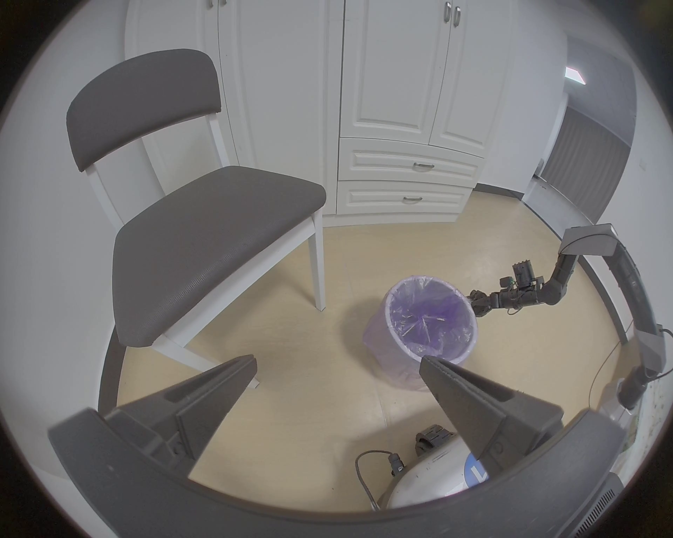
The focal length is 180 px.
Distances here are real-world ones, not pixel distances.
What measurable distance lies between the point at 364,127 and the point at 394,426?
1.000 metres

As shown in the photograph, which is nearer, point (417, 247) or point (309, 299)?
point (309, 299)

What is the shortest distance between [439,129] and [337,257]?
0.736 metres

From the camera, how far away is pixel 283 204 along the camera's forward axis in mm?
269

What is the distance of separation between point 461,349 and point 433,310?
145 millimetres

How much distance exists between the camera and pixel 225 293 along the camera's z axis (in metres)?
0.236

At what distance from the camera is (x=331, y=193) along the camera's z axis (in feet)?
2.587

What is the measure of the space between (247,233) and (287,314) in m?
0.452

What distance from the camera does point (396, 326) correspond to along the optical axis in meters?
0.461

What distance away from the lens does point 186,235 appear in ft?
0.730

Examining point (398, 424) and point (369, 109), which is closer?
point (398, 424)

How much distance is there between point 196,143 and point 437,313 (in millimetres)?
1002

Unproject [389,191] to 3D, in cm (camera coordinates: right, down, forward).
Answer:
(25.9, -37.7, 81.8)

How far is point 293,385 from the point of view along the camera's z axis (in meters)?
0.471

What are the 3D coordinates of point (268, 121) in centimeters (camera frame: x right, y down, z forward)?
(-23.9, -52.7, 50.9)

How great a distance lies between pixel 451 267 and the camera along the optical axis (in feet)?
2.591

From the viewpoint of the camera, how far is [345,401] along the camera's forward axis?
44.8cm

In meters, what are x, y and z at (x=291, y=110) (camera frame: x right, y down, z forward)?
(-0.156, -0.554, 0.498)

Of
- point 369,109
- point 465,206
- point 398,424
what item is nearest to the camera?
point 398,424

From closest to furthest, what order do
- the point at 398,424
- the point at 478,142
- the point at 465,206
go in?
1. the point at 398,424
2. the point at 478,142
3. the point at 465,206

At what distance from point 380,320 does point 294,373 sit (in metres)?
0.320

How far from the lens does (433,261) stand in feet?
2.657
